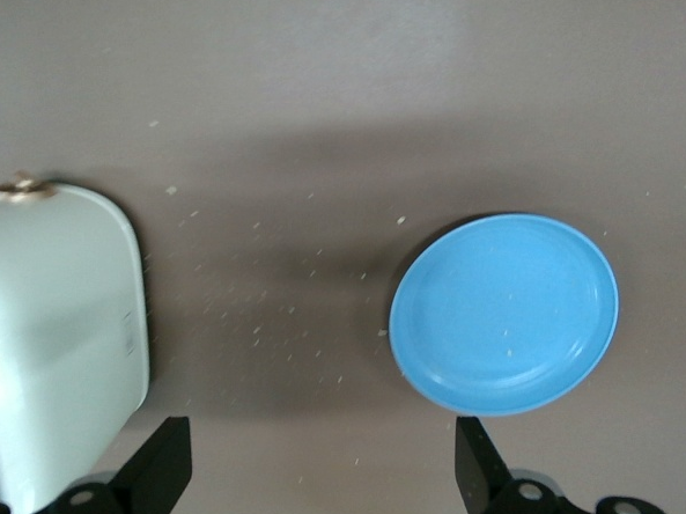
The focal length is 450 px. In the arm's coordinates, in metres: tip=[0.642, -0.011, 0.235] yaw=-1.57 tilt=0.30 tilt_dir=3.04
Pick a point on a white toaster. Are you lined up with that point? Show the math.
White toaster: pixel (63, 309)
Going straight down, the gripper lands at: (348, 221)
Offset right in the picture ≈ -0.185 m
Offset up in the picture ≈ -0.019 m
Picture right, in the arm's axes = (cos(yaw), sin(yaw)) = (cos(-1.57), sin(-1.57)) = (0.001, -1.000)
Picture up, in the arm's axes = (-sin(yaw), cos(yaw)) = (1.000, 0.001)
Move = offset right × picture right + offset up × picture up = -0.185 × (0.001, -1.000) + (-0.019) × (1.000, 0.001) = (-0.019, 0.185) m
Target = tip + move = (0.642, -0.011) + (-0.019, 0.185) = (0.623, 0.174) m
Distance to move = √((-0.019)² + 0.185²) = 0.186 m
Lined up (within 0.02 m)? 0.186 ≥ 0.02, so no
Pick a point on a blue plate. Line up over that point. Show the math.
Blue plate: pixel (504, 309)
Going straight down, the gripper lands at: (348, 221)
Offset right in the picture ≈ 0.140 m
Offset up in the picture ≈ -0.083 m
Picture right, in the arm's axes = (cos(yaw), sin(yaw)) = (cos(-1.57), sin(-1.57)) = (0.001, -1.000)
Picture up, in the arm's axes = (-sin(yaw), cos(yaw)) = (1.000, 0.001)
Move = offset right × picture right + offset up × picture up = 0.140 × (0.001, -1.000) + (-0.083) × (1.000, 0.001) = (-0.083, -0.140) m
Target = tip + move = (0.642, -0.011) + (-0.083, -0.140) = (0.559, -0.151) m
Distance to move = √((-0.083)² + (-0.140)²) = 0.163 m
Lined up already (within 0.02 m)? 0.163 ≥ 0.02, so no
